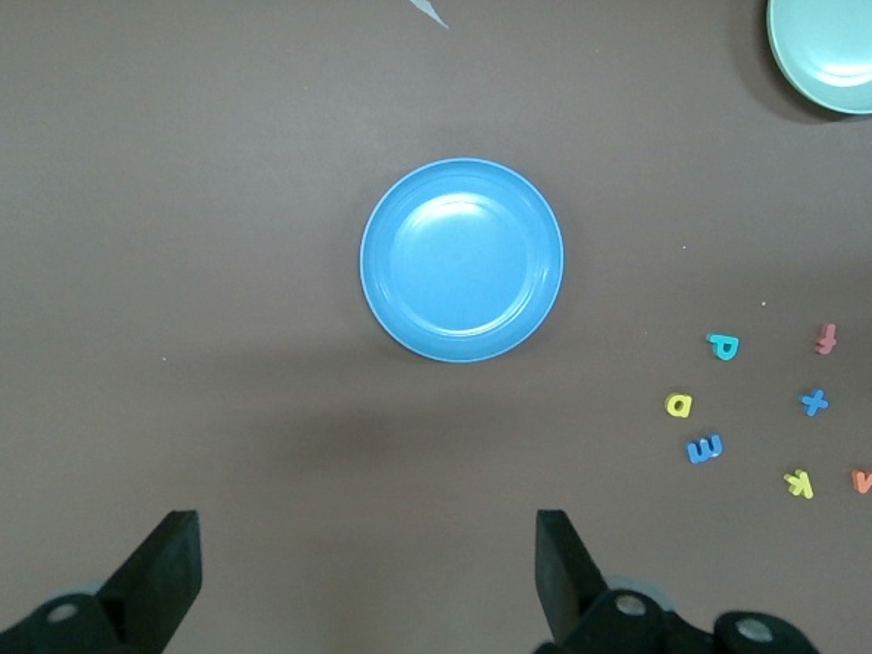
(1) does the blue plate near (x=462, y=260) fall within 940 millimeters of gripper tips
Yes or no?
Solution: Yes.
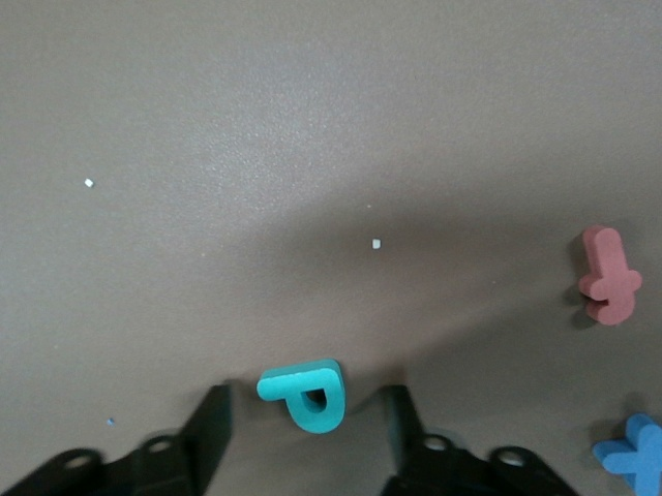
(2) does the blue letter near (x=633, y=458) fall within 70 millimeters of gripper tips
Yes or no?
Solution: No.
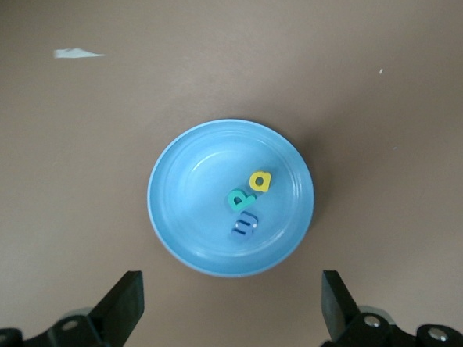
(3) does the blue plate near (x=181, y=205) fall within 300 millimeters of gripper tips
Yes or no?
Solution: Yes.
